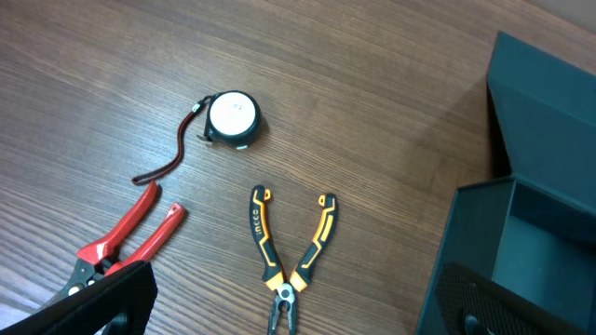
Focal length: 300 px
Query: The orange-and-black pliers at (274, 278) is fixed in place; which horizontal direction should the red pliers at (98, 263) be shifted to reach it?
Result: right
Query: Does a forward move of 20 cm take the gripper's fingertips past the orange-and-black pliers at (274, 278)? Write 1 for yes and 0 for no.
Result: 1
